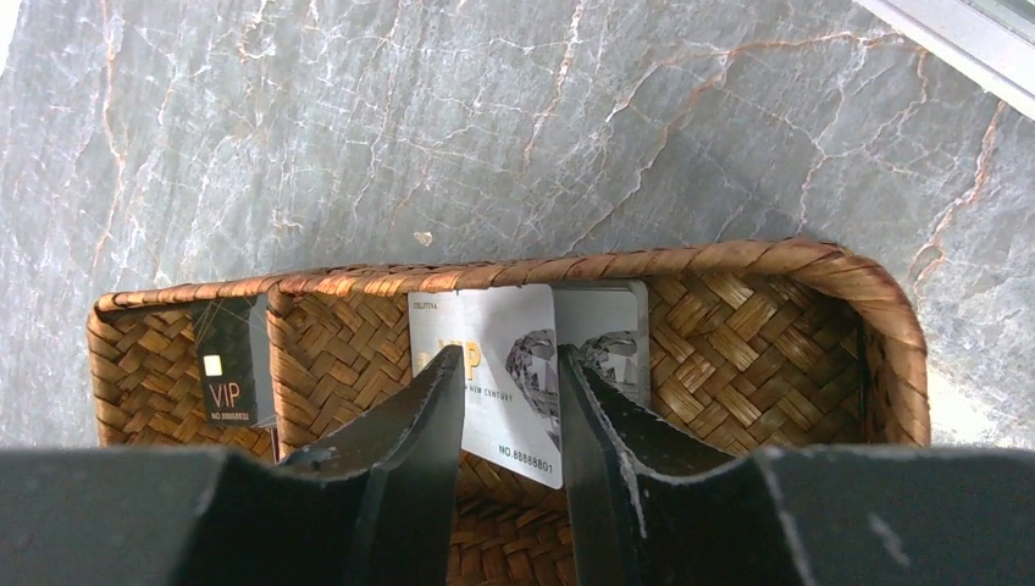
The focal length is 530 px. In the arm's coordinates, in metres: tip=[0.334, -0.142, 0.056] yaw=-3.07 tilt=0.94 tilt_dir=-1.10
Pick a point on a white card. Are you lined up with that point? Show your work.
White card: pixel (493, 320)
Going straight down, the gripper lands at: (522, 352)
Error right in the image ≈ -0.011 m
Error up in the image ≈ 0.009 m
Image right, in the arm's axes = (cos(yaw), sin(yaw)) = (cos(-3.07), sin(-3.07)) = (-0.997, -0.072)
Image up, in the arm's axes = (-sin(yaw), cos(yaw)) = (0.072, -0.997)
Move = error right · image right + error up · image up = -0.011 · (-0.997, -0.072) + 0.009 · (0.072, -0.997) = (0.012, -0.008) m
New position = tip + move = (0.334, -0.142) + (0.012, -0.008) = (0.346, -0.150) m
Distance to move = √(0.012² + (-0.008)²) = 0.014 m
Lined up (within 0.02 m)? 0.014 < 0.02, so yes
